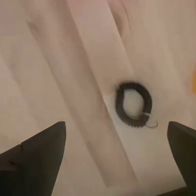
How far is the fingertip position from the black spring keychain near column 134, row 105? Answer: About 11.9 centimeters straight-line.
